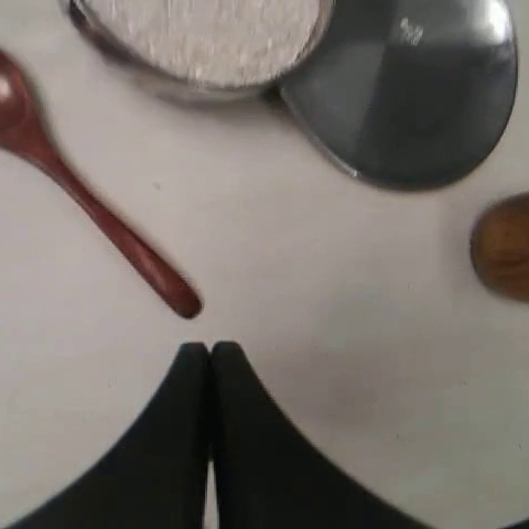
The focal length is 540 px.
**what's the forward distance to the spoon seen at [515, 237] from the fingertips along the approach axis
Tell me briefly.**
Around 0.210 m forward.

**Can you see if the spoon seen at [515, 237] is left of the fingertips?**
nope

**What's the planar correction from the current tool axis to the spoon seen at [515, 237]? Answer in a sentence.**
The gripper should go 0.187 m right and 0.043 m down.

